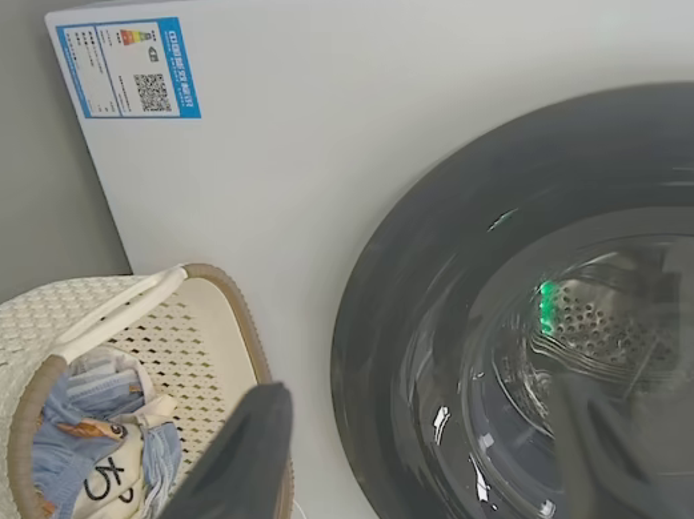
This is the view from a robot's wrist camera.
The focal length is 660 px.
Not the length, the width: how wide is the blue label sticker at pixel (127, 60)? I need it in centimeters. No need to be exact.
My estimate is 6cm.
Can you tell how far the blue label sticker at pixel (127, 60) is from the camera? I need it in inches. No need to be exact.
17in from the camera.
